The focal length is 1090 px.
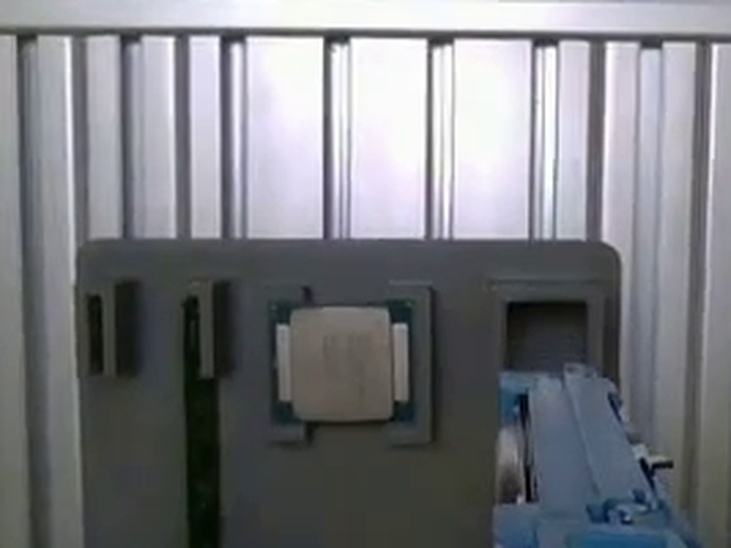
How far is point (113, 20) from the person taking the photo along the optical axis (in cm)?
42.3

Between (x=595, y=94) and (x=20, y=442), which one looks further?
(x=20, y=442)

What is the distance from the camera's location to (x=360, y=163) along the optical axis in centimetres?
41.3

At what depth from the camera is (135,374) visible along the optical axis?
16.65 inches

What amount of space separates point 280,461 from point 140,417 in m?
0.056

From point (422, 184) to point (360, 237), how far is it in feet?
0.101

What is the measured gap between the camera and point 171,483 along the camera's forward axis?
42.4 centimetres

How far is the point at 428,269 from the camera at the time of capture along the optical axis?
40.4 cm

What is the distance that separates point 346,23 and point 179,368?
0.462ft

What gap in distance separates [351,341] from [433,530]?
3.18 inches

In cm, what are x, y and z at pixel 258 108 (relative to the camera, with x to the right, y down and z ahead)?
(-3.9, -6.2, 41.8)

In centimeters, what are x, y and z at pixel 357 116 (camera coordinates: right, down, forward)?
(-0.2, -5.9, 41.2)

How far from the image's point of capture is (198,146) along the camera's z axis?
42.2cm

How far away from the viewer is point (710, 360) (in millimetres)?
399

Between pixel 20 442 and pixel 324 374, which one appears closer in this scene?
pixel 324 374

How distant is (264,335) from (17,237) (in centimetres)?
10.5

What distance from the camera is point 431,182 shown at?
0.411 metres

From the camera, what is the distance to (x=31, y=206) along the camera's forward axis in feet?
1.426

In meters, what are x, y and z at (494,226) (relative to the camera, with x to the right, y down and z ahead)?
(0.049, -0.018, 0.408)

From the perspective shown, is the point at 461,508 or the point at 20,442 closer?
the point at 461,508

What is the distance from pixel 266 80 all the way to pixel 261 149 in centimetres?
2.6
